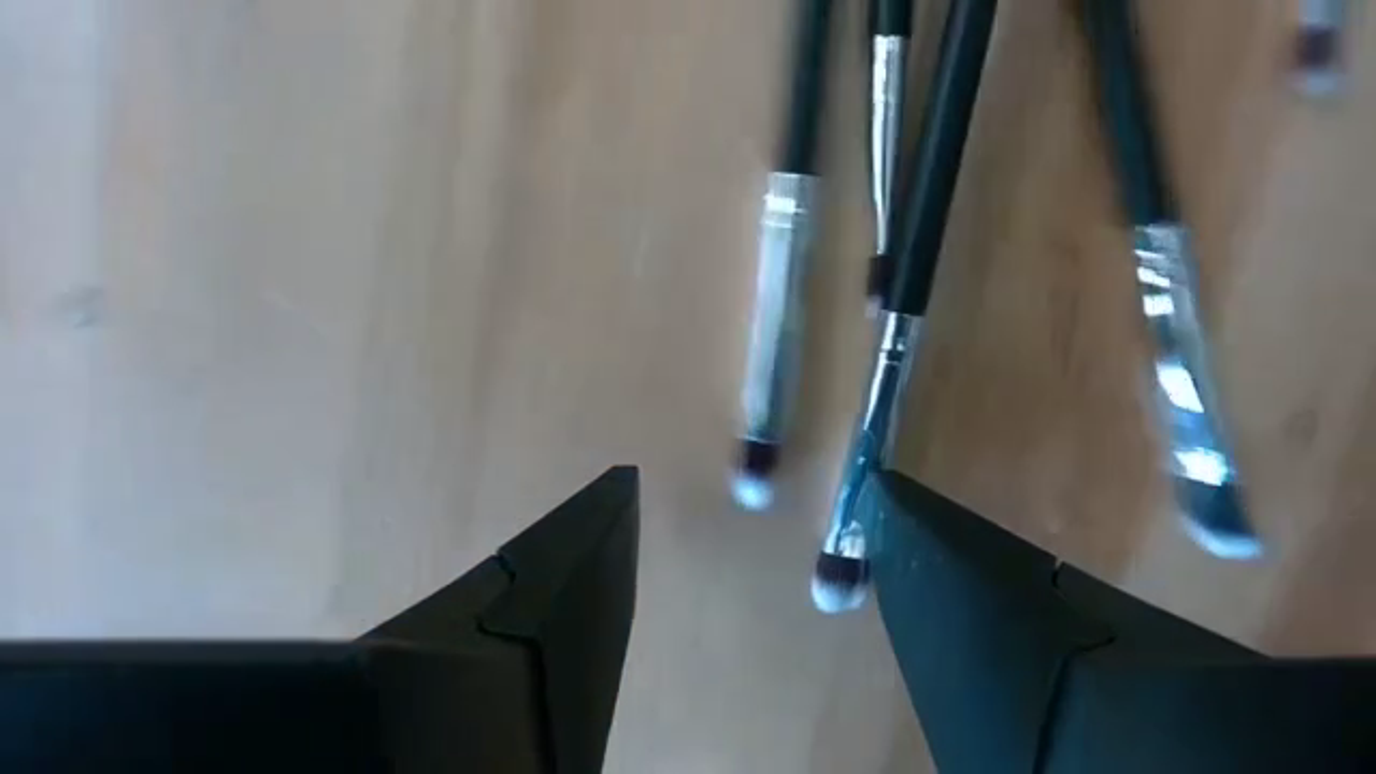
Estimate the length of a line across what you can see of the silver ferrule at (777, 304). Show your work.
Actual size ≈ 4.1 cm
Edge pixels: (764, 442), (791, 174)
Apparent size = √((791 − 764)² + (442 − 174)²) = 269 px
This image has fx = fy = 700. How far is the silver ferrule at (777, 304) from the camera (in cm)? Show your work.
Distance = focal length × actual size / apparent size = 700 × 4.1 / 269 = 10.7 cm
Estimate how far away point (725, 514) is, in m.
0.113
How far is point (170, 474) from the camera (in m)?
0.116
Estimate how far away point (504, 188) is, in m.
0.106
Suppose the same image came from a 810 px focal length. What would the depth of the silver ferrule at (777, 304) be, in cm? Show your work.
Distance = focal length × actual size / apparent size = 810 × 4.1 / 269 = 12.3 cm
